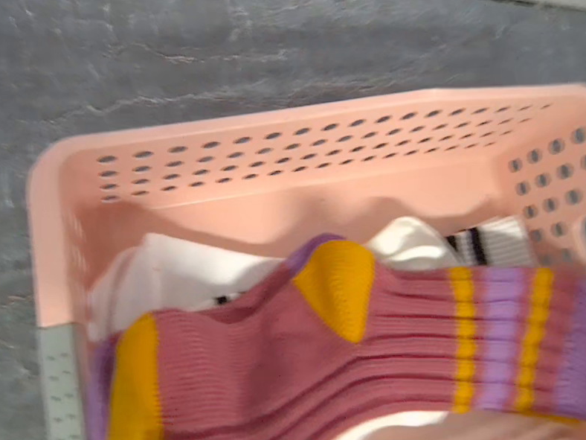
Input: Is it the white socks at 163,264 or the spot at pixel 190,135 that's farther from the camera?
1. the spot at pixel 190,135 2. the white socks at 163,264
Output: 2
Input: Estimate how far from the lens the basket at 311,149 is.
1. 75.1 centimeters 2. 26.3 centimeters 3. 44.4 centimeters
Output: 2
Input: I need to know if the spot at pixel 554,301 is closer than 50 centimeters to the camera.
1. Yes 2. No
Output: 1
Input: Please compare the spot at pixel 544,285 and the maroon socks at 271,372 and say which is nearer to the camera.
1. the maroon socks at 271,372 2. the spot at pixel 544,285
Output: 1
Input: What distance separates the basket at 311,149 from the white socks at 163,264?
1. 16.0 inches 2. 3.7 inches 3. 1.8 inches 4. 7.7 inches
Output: 2
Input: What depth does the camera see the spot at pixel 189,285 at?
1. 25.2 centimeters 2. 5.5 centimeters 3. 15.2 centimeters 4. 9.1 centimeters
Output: 1
